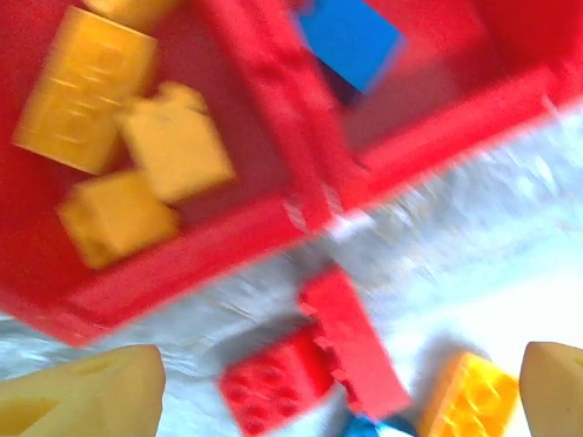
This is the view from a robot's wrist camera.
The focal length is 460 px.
From one end to the other, the orange lego at [99, 64] is roughly 6.3 centimetres.
Measured across, the orange lego at [99, 64] comes to 3.3 centimetres.
The orange lego at [99, 64] has a depth from the camera of 19.6 centimetres.
